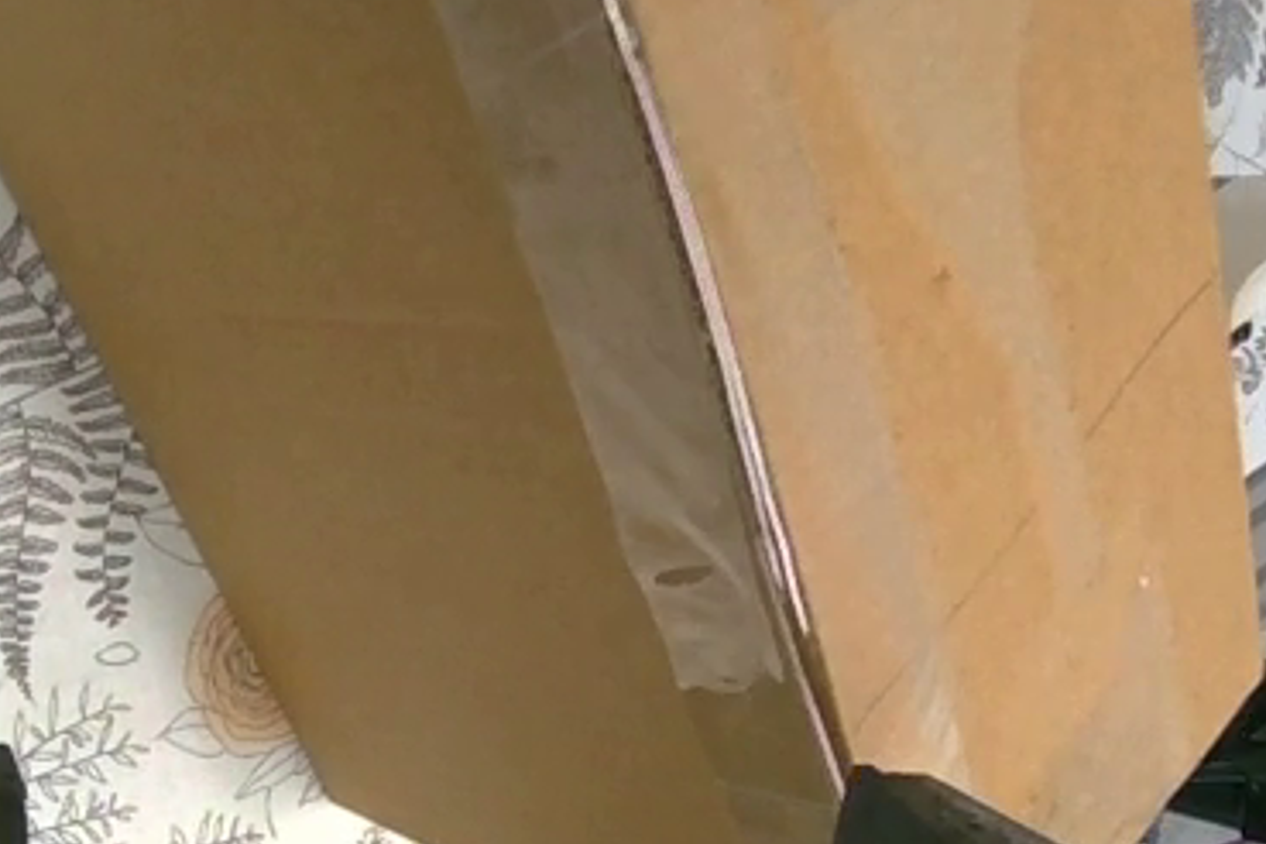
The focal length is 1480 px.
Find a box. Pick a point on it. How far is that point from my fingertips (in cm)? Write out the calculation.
Where the fingertips would meet: pixel (434, 806), depth ≈ 14.9 cm
Box: pixel (595, 132), depth ≈ 15.4 cm
Ahead = object depth - fingertip depth = 15.4 - 14.9 = 0.5 cm
Right of the fingertips ≈ 1.7 cm
Down from the fingertips ≈ -7.0 cm
Total distance = sqrt(ahead^2 + right^2 + down^2) = sqrt(0.5^2 + 1.7^2 + (-7.0)^2) = 7.2 cm
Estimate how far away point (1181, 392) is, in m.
0.232
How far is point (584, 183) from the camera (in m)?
0.159
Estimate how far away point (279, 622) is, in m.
0.298
